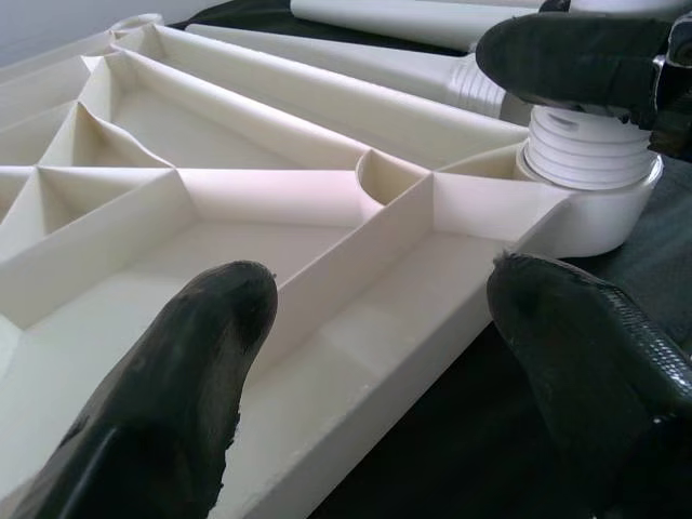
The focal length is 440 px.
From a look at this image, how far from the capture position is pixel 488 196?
0.175m

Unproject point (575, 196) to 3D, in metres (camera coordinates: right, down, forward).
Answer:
(0.088, -0.023, 0.168)

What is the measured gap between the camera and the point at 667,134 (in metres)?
0.131

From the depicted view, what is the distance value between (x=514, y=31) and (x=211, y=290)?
5.22 inches

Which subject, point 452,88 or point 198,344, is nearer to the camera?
point 198,344

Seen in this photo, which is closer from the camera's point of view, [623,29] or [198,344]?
[198,344]

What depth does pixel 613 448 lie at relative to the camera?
0.063 metres

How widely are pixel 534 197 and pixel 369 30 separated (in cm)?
28.3

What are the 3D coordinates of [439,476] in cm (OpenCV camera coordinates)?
(2.8, 6.9, 13.5)

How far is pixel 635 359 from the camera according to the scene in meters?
0.061

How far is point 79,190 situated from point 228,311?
180 mm

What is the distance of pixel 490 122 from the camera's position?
7.86 inches

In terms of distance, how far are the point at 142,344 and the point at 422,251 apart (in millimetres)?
129

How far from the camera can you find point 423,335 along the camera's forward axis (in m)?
0.142

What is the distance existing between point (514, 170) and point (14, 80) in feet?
1.262

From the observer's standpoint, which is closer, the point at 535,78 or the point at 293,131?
the point at 535,78

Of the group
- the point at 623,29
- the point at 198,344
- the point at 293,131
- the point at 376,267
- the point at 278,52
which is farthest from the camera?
the point at 278,52

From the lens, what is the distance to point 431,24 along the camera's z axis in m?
0.336

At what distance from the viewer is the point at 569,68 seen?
0.136 m

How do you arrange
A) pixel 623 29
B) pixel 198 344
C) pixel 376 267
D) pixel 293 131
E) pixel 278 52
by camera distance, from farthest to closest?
pixel 278 52 > pixel 293 131 > pixel 376 267 > pixel 623 29 > pixel 198 344

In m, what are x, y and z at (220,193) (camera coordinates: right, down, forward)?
(-0.062, -0.030, 0.207)

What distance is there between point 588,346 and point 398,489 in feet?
0.299

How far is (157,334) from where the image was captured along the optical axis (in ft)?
0.215
